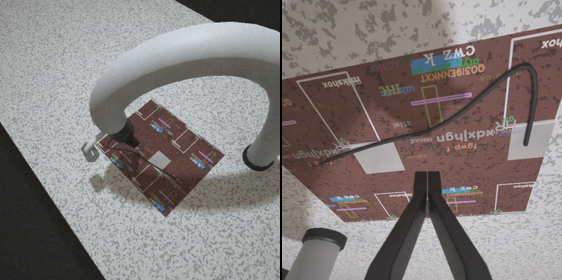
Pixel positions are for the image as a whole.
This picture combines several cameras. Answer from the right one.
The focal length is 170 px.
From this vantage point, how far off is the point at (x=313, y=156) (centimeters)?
Somewhere near 23.1 cm.
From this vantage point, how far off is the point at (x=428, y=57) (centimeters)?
Its depth is about 14.1 cm.
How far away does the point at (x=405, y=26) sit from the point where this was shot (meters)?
It's roughly 0.128 m from the lens.
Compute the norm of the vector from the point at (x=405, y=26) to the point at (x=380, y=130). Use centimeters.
Just about 10.7 cm.
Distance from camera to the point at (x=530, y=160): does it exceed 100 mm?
Yes.
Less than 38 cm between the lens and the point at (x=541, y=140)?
Yes.
